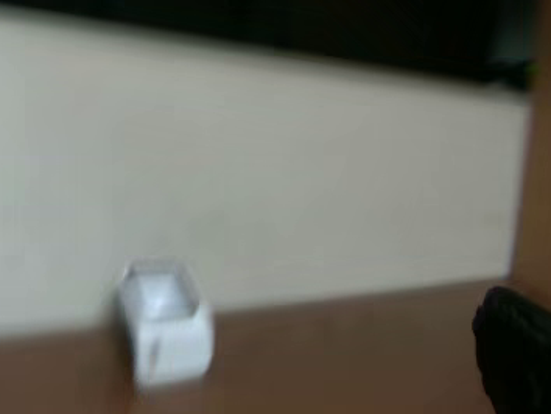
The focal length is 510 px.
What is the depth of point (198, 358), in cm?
56.0
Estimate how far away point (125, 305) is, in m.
0.557
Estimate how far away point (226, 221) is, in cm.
72.2
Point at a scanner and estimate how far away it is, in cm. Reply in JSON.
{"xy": [164, 322], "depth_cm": 53.8}
